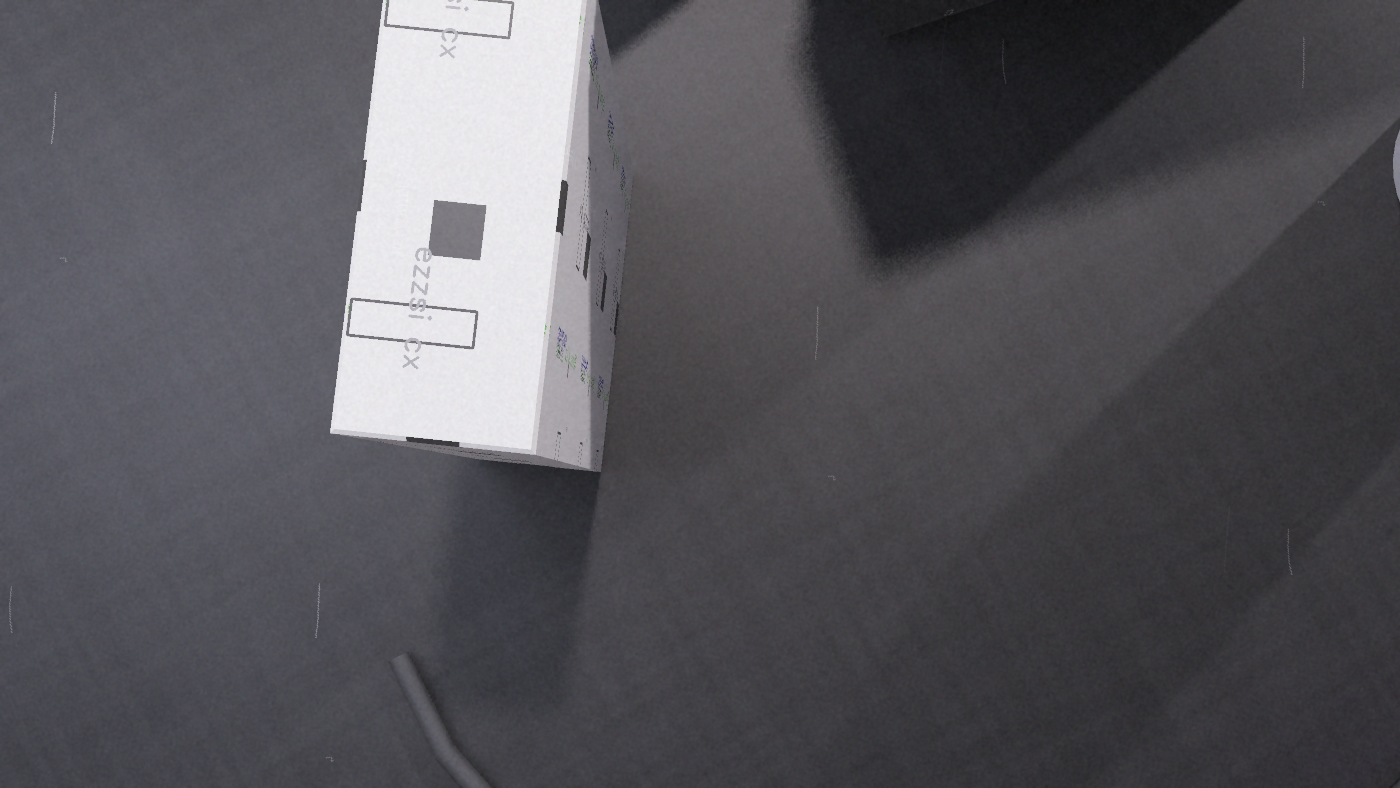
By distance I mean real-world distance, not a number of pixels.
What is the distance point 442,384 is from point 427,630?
18.2 centimetres

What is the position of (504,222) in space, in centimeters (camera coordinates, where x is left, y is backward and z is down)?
(3.4, -25.9, -3.0)

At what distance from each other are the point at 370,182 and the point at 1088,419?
241 mm

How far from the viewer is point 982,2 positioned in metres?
0.431

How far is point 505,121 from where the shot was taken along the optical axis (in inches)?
10.25

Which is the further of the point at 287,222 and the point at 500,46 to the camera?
the point at 287,222

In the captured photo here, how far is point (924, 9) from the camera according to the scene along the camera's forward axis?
41.8 centimetres

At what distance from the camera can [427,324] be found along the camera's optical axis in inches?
10.16

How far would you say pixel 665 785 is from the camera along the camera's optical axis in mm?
420

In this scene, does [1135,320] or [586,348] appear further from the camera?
[1135,320]

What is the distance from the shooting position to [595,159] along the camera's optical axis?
310 millimetres

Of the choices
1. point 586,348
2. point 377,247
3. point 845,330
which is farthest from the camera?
point 845,330

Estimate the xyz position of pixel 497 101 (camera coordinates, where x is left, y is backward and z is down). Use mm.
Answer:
(35, -261, -51)

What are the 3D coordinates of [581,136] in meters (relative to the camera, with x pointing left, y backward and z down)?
(0.022, -0.278, -0.048)

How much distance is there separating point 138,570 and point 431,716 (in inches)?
3.68

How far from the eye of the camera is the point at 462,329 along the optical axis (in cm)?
25.8

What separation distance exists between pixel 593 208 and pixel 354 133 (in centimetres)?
14.3

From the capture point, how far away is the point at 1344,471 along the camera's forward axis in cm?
42.6

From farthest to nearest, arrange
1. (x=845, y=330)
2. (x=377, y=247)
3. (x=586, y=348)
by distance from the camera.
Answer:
(x=845, y=330) → (x=586, y=348) → (x=377, y=247)

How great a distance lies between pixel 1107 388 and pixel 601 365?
0.484 feet

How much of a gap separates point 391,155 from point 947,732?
24.4 cm

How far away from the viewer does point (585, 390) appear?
1.131 feet
